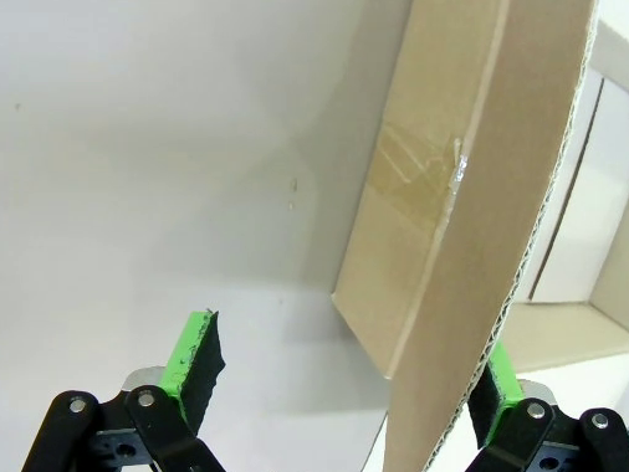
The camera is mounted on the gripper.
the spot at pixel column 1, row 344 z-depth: 28.2 centimetres
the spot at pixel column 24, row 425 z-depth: 31.2 centimetres
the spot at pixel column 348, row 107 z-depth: 29.9 centimetres
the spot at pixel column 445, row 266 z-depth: 21.0 centimetres
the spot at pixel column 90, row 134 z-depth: 25.3 centimetres
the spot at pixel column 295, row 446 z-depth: 40.9 centimetres
